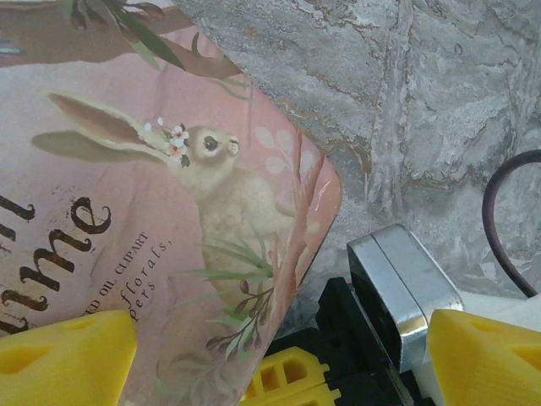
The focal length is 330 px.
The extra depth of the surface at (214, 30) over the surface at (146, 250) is 9.3 centimeters.
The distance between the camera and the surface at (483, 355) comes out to 6.9 centimeters.
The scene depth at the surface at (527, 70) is 40.6 centimeters.
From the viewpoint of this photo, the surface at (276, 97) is 21.9 centimeters away.
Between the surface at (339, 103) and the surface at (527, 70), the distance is 32.1 centimeters.
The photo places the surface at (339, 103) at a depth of 24.7 centimeters.
